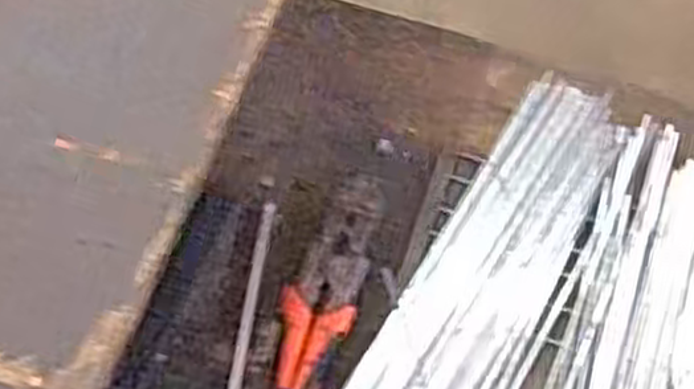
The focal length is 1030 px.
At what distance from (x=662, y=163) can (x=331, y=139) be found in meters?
0.251

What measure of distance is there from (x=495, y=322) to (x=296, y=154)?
192 mm

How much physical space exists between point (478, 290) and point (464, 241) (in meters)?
0.038

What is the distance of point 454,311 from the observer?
70.3cm

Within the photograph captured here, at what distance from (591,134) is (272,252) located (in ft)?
0.838

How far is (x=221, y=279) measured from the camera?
0.726 metres

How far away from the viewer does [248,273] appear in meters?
0.729

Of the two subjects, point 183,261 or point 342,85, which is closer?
point 183,261

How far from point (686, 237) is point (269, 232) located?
0.302 meters

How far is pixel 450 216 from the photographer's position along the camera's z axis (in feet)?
2.421

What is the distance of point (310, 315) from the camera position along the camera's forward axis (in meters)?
0.702

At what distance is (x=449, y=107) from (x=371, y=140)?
0.074 meters

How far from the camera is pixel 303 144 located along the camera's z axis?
0.764 metres

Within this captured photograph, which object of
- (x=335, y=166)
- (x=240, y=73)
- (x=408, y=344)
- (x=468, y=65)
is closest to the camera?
(x=240, y=73)

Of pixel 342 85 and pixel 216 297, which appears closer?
pixel 216 297

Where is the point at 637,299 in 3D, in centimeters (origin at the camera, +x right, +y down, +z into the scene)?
(20.6, 7.5, 71.3)

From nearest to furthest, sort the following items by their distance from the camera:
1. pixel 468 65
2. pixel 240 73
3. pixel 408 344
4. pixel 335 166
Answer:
pixel 240 73 → pixel 408 344 → pixel 335 166 → pixel 468 65

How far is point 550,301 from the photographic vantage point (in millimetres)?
714

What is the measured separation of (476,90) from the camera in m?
0.822

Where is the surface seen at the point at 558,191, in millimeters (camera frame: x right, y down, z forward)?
(155, -2, 744)

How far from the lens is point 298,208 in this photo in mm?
740

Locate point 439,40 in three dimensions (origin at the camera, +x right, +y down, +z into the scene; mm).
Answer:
(79, -132, 877)

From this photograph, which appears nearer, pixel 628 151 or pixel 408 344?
pixel 408 344
